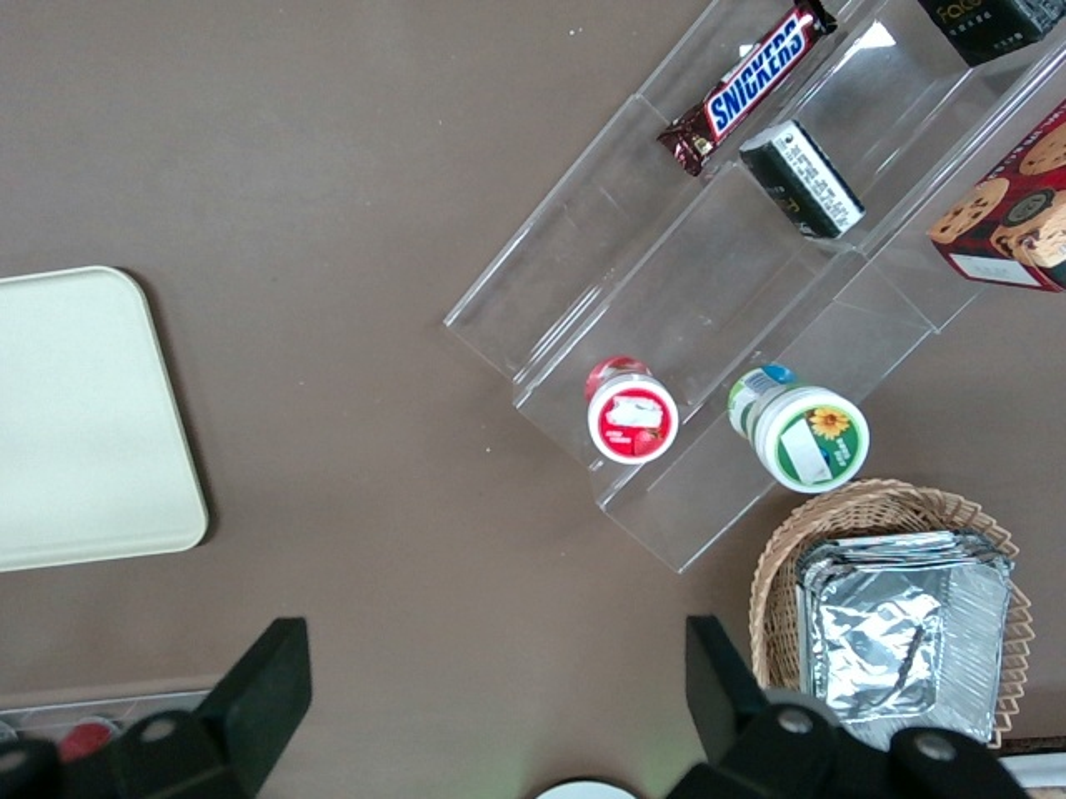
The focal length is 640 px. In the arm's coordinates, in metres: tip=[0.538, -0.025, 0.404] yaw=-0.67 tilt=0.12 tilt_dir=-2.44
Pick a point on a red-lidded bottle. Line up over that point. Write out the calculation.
Red-lidded bottle: pixel (632, 411)
Spot straight below the gripper: (542, 346)
Error right in the image ≈ 0.058 m
Error up in the image ≈ -0.012 m
Image right, in the arm's axes = (cos(yaw), sin(yaw)) = (cos(-0.67), sin(-0.67)) = (0.784, -0.621)
Image up, in the arm's axes = (-sin(yaw), cos(yaw)) = (0.621, 0.784)
Move = error right × image right + error up × image up = 0.058 × (0.784, -0.621) + (-0.012) × (0.621, 0.784) = (0.038, -0.045) m
New position = tip + move = (0.538, -0.025) + (0.038, -0.045) = (0.576, -0.070) m
Length of the move = √(0.038² + (-0.045)²) = 0.059 m
Lined up before moving (within 0.02 m)? 0.059 ≥ 0.02, so no
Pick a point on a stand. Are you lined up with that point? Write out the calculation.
Stand: pixel (717, 250)
Spot straight below the gripper: (542, 346)
Error right in the image ≈ 0.127 m
Error up in the image ≈ 0.079 m
Image right, in the arm's axes = (cos(yaw), sin(yaw)) = (cos(-0.67), sin(-0.67)) = (0.784, -0.621)
Image up, in the arm's axes = (-sin(yaw), cos(yaw)) = (0.621, 0.784)
Move = error right × image right + error up × image up = 0.127 × (0.784, -0.621) + 0.079 × (0.621, 0.784) = (0.149, -0.017) m
New position = tip + move = (0.538, -0.025) + (0.149, -0.017) = (0.687, -0.042) m
Length of the move = √(0.149² + (-0.017)²) = 0.150 m
Lined up (within 0.02 m)? 0.150 ≥ 0.02, so no
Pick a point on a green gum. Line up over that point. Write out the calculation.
Green gum: pixel (803, 433)
Spot straight below the gripper: (542, 346)
Error right in the image ≈ 0.138 m
Error up in the image ≈ -0.009 m
Image right, in the arm's axes = (cos(yaw), sin(yaw)) = (cos(-0.67), sin(-0.67)) = (0.784, -0.621)
Image up, in the arm's axes = (-sin(yaw), cos(yaw)) = (0.621, 0.784)
Move = error right × image right + error up × image up = 0.138 × (0.784, -0.621) + (-0.009) × (0.621, 0.784) = (0.103, -0.093) m
New position = tip + move = (0.538, -0.025) + (0.103, -0.093) = (0.641, -0.118) m
Length of the move = √(0.103² + (-0.093)²) = 0.139 m
Lined up before moving (within 0.02 m)? 0.139 ≥ 0.02, so no
